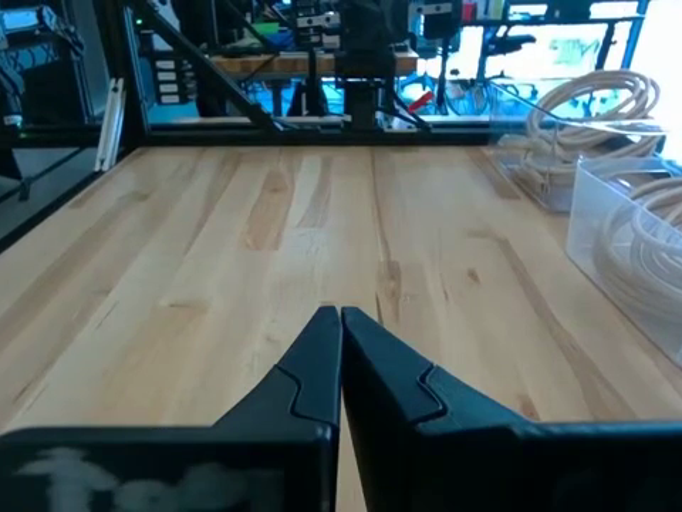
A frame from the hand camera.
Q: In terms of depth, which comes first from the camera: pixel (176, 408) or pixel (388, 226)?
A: pixel (176, 408)
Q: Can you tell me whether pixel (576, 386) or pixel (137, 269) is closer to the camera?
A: pixel (576, 386)
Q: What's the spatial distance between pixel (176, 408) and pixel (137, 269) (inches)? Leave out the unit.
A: 6.6
